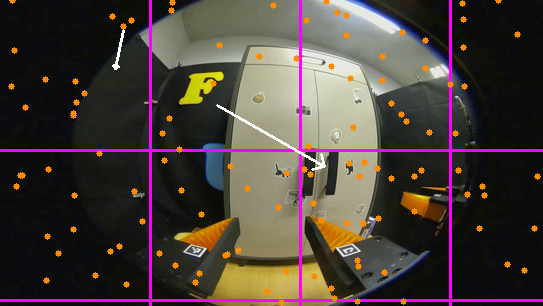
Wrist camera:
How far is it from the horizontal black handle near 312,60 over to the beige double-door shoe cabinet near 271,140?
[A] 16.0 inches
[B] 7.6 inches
A
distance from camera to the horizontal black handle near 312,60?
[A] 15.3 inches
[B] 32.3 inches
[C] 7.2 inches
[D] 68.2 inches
A
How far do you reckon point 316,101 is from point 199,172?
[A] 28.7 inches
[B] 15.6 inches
A
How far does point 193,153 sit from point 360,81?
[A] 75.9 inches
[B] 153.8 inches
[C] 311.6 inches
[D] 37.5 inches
D
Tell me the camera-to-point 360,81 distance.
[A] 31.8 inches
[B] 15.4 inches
B
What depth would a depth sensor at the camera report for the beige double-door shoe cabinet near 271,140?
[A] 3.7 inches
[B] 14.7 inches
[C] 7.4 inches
B
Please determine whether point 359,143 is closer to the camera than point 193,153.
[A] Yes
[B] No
A
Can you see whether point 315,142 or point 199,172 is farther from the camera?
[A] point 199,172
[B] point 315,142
A
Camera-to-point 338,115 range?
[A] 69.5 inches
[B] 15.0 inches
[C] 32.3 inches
B
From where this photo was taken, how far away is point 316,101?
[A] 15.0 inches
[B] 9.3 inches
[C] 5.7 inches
A
